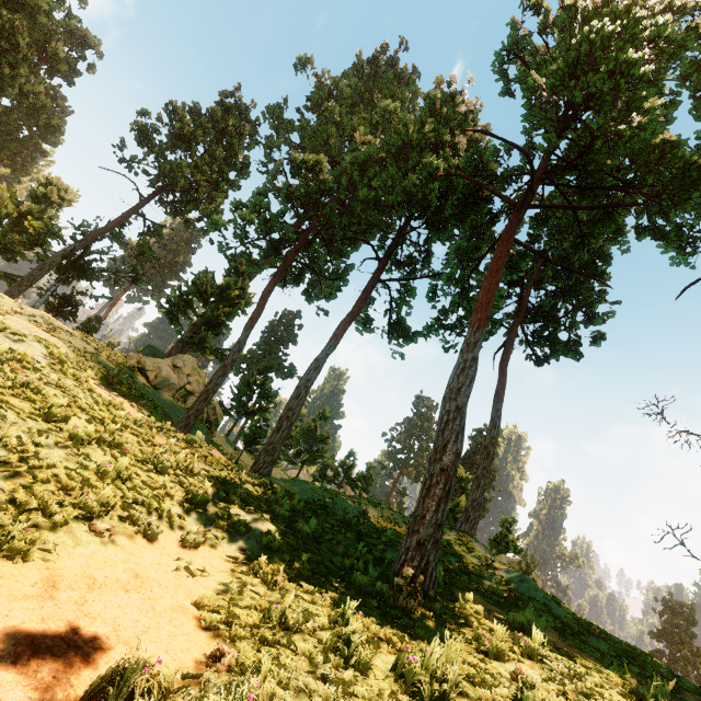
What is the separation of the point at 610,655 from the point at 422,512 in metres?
7.12

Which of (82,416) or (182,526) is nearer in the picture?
(182,526)

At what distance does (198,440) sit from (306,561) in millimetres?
6790

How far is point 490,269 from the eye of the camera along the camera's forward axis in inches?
508

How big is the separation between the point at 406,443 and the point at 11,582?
67640 millimetres

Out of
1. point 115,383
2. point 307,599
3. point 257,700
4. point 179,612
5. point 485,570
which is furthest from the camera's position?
point 115,383

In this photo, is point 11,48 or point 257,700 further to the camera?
point 11,48

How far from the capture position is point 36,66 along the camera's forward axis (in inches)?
1780

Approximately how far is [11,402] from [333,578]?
23.9 ft

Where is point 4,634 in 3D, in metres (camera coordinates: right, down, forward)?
(-3.05, 2.51, 3.09)

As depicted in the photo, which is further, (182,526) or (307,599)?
(182,526)

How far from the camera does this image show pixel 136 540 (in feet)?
19.4

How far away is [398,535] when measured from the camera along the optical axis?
13320 millimetres

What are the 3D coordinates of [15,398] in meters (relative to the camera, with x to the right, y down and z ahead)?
(-6.85, 0.97, 7.17)

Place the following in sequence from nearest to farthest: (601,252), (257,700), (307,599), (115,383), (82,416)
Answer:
1. (257,700)
2. (307,599)
3. (82,416)
4. (115,383)
5. (601,252)

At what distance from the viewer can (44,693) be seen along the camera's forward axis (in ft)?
9.01

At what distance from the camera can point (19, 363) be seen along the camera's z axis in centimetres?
928

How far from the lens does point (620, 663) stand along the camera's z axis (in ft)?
30.6

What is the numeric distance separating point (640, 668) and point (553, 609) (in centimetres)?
220

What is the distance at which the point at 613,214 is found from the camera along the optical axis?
1514 centimetres

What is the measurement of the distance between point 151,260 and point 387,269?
2237 cm

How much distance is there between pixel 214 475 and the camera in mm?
10078

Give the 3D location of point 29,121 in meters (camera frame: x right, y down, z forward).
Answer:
(-44.43, -31.71, 48.44)
